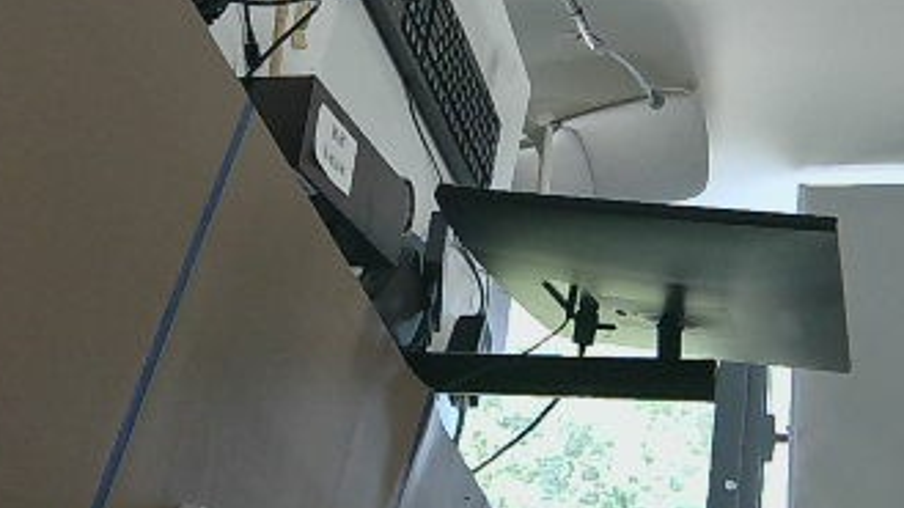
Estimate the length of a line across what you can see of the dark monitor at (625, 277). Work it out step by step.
Actual size ≈ 31.5 cm
Endpoints: (484, 266), (843, 295)
Apparent size = √((843 − 484)² + (295 − 266)²) = 360 px
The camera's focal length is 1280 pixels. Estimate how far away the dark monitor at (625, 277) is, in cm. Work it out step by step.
Depth = focal length × actual size ÷ apparent size = 1280 × 31.5 ÷ 360 = 112.0 cm
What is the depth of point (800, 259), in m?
1.006
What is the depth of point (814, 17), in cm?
239.5
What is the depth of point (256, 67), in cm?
103.2
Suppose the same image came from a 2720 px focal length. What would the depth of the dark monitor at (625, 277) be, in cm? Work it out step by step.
Depth = focal length × actual size ÷ apparent size = 2720 × 31.5 ÷ 360 = 238.0 cm
